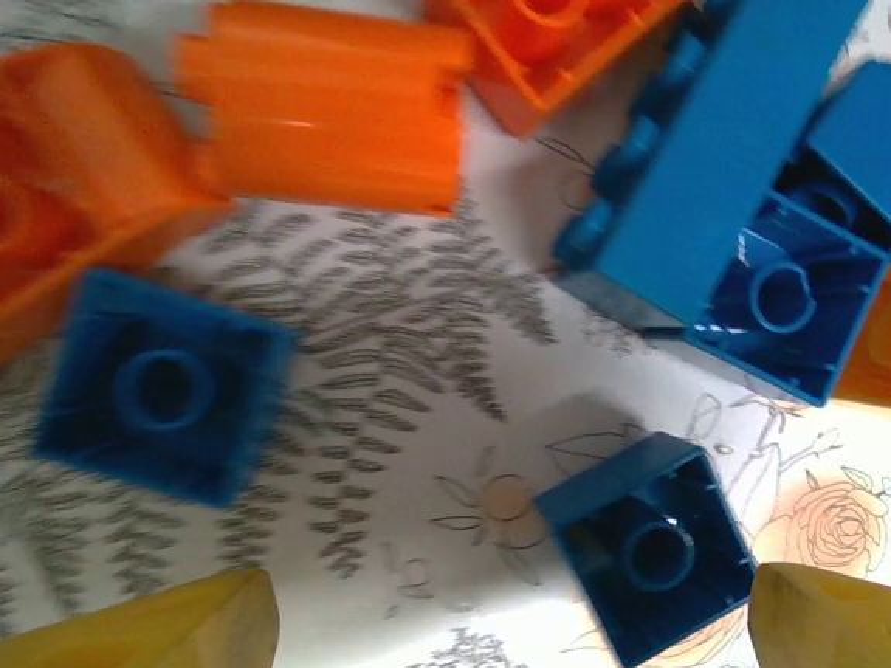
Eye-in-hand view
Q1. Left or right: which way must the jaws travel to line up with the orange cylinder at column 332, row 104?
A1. Left.

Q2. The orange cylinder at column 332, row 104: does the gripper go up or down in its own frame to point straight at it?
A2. Up.

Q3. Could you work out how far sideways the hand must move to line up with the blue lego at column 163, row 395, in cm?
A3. Left: 5.9 centimetres.

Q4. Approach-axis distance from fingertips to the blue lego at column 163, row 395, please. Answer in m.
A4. About 0.020 metres.

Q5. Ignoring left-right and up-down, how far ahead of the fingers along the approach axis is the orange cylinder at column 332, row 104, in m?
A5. About 0.030 metres.

